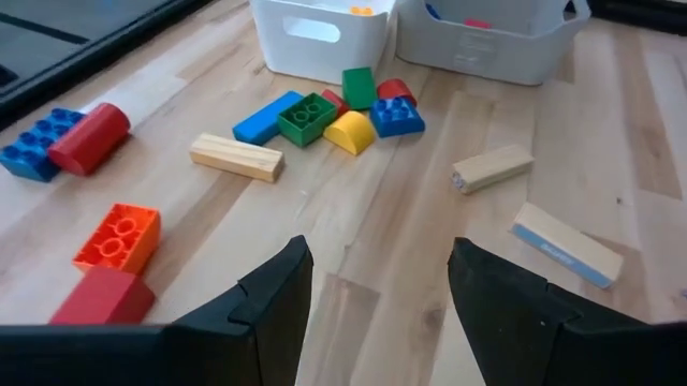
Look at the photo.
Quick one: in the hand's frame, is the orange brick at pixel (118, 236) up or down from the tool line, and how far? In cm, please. down: 4.8
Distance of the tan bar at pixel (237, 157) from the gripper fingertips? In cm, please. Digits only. 20.8
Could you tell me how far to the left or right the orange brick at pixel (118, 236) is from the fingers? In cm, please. left: 16.2
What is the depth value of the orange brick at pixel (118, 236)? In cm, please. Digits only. 22.9
